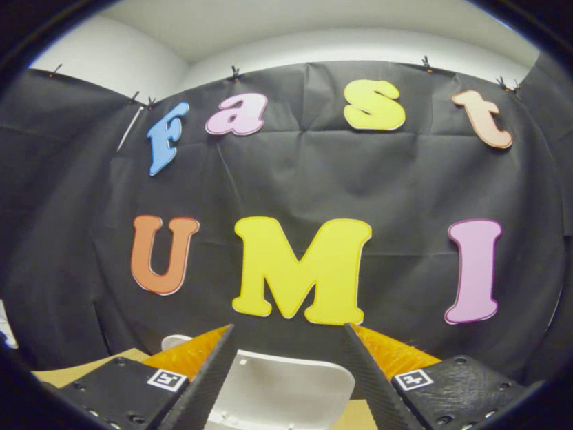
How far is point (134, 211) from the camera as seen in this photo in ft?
2.347

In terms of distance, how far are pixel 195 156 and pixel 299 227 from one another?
47.4cm

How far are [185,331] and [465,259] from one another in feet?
2.690

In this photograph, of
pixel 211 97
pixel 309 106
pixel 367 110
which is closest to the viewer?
pixel 367 110

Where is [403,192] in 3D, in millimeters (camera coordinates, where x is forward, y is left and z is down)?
(490, -289, -68)

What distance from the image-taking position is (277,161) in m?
0.605

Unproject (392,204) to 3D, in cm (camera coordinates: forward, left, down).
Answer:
(49.0, -25.6, -3.3)

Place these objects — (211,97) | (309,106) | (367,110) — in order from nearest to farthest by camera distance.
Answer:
(367,110), (309,106), (211,97)

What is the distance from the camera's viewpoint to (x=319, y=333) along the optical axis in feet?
1.501

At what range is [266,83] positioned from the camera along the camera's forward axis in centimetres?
72.5

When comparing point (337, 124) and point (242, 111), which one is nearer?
point (337, 124)

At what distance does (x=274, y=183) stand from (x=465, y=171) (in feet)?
1.740

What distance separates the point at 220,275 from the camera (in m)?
0.567

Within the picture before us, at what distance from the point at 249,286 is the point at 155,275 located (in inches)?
13.91

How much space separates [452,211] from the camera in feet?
1.409

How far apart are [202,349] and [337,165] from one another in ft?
1.799

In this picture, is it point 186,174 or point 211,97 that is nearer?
point 186,174

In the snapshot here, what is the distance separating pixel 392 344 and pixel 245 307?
49.9 cm

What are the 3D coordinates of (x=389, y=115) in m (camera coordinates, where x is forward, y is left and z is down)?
(0.543, -0.302, -0.345)

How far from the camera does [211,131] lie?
2.320ft

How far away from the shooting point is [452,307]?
361 millimetres

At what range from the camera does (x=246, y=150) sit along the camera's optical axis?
25.31 inches
